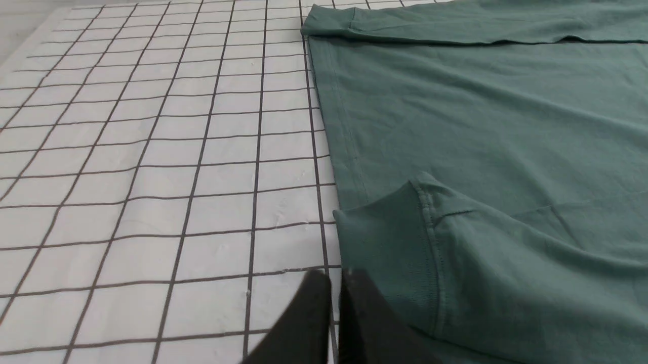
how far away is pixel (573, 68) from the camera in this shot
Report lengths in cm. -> That's 47.0 cm.
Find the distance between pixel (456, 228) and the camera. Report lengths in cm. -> It's 24.2 cm away.
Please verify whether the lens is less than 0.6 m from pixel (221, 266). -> yes
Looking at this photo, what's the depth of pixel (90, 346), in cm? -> The depth is 24.9 cm.
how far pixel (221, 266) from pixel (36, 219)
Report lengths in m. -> About 0.147 m.
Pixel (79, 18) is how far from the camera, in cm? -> About 62.8 cm from the camera.
